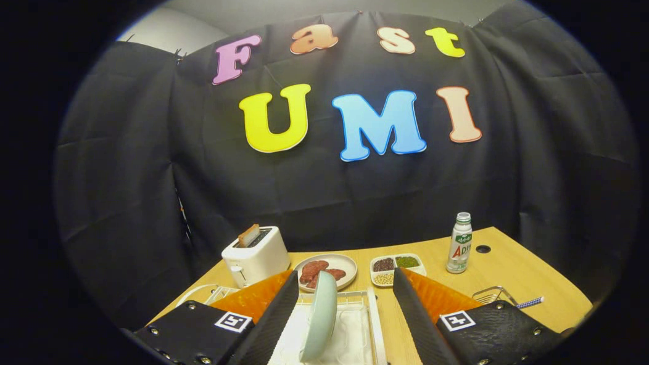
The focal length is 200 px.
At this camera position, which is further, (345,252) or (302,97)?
(302,97)

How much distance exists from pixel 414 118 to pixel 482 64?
67.4cm

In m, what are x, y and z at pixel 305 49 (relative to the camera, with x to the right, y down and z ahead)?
(-0.118, -0.725, 0.754)

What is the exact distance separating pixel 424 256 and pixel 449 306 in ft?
1.763

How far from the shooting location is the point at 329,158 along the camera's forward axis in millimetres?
772

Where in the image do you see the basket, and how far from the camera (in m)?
(492,296), 0.241 m

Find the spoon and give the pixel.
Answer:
[529,303]

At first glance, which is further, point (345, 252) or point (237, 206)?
point (237, 206)

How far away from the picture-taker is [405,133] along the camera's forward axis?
0.752 meters

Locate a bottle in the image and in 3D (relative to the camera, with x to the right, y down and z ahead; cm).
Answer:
[459, 244], at (31.1, 16.4, 37.2)

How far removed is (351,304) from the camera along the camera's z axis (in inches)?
14.49

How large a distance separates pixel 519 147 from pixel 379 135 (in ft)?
2.463

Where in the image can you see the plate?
[320, 323]

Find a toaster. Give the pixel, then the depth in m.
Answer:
(256, 255), 0.456 m

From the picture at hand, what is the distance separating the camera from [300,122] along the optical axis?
773 mm

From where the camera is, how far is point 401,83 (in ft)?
2.425

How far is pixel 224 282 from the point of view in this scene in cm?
50.2

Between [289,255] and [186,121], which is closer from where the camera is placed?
[289,255]

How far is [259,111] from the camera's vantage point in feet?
2.557

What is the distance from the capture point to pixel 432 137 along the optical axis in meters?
0.740

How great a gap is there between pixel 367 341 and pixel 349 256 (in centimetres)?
38.7

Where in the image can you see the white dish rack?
[375, 340]

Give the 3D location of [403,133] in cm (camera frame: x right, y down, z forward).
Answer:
(31.2, -23.2, 75.3)
